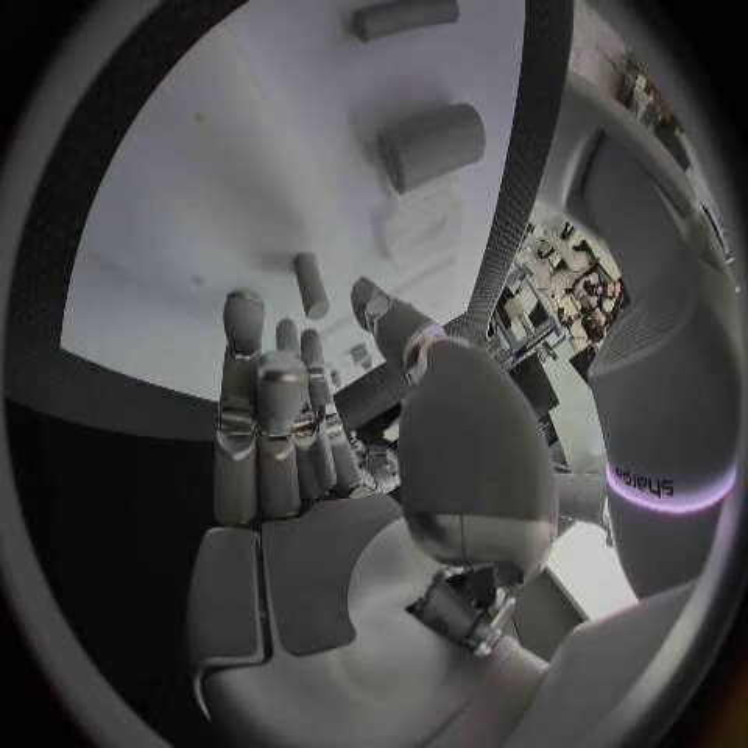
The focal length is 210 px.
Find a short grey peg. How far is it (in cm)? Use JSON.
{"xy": [312, 285], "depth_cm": 12.2}
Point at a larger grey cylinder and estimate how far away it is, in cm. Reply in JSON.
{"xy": [432, 145], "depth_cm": 8.5}
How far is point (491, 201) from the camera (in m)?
0.167
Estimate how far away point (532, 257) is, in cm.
174.2
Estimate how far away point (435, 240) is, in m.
0.184
